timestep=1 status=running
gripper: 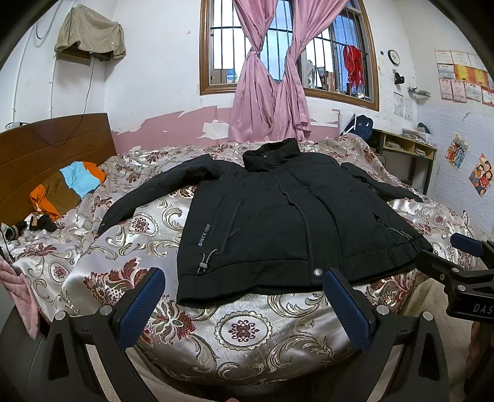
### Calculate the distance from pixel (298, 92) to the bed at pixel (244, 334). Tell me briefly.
Roughly 65.7 inches.

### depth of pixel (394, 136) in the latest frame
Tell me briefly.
Close to 47.6 inches.

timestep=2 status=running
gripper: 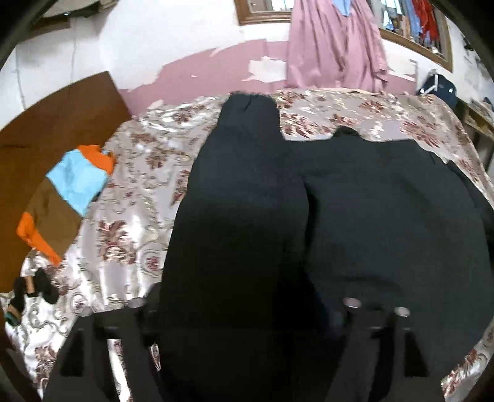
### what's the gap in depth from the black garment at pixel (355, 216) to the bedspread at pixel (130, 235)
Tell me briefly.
10.3 inches, approximately.

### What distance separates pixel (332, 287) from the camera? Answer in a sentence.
It's 3.7 inches away.

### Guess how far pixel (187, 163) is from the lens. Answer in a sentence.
It's roughly 19.5 inches from the lens.

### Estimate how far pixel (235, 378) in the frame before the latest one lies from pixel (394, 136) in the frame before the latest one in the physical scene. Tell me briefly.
Estimated: 76.9 inches.

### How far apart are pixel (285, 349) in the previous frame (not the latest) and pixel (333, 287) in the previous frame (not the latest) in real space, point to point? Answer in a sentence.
They're about 8.6 inches apart.

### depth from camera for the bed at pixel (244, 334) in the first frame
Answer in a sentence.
I'd estimate 9.4 inches.

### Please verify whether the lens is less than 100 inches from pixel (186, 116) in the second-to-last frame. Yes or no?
yes

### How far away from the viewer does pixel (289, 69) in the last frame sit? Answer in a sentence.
Its depth is about 33.0 inches.

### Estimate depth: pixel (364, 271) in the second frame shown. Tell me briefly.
Roughly 3.6 inches.

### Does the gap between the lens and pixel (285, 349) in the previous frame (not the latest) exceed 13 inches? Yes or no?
no

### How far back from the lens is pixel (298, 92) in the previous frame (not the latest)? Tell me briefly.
Around 51.4 inches.

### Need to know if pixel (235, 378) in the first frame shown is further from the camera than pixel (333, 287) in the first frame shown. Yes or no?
yes

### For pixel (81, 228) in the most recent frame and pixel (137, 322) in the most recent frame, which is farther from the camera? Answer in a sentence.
Pixel (81, 228) in the most recent frame, it's more distant.

